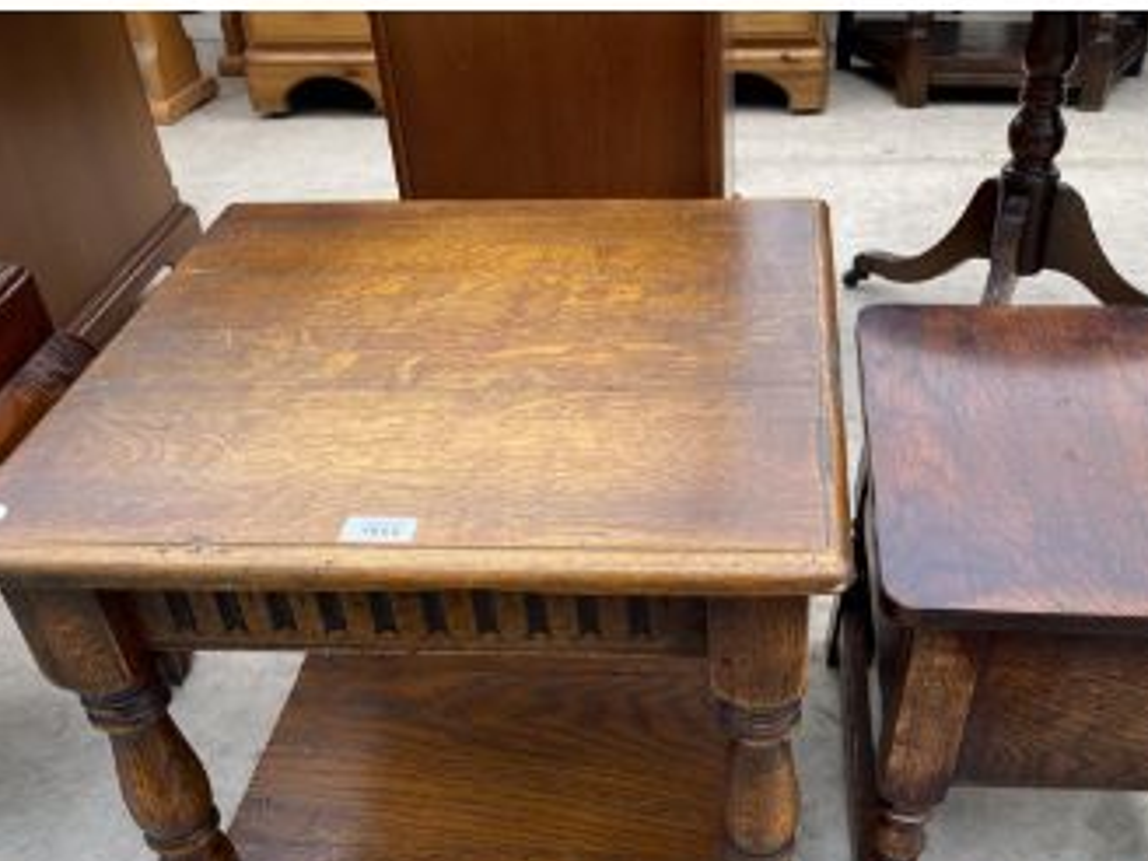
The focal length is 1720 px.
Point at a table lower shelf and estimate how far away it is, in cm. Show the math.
Position in the image: (491, 817)
Edge pixels: (236, 820), (719, 817)
Size in the image = sqrt((719 - 236)^2 + (820 - 817)^2) = 483 px
Actual size: about 36.3 cm
Distance from the camera = focal length * actual size / size in the image = 1720 * 36.3 / 483 = 129.3 cm
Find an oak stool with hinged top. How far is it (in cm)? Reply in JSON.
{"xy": [1065, 614], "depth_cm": 99.9}
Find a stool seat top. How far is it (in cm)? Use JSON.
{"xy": [1079, 477], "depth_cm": 110.0}
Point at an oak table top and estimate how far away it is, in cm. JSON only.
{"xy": [449, 411], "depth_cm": 104.8}
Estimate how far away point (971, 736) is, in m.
1.09
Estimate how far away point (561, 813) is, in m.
1.29
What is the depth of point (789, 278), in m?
1.18
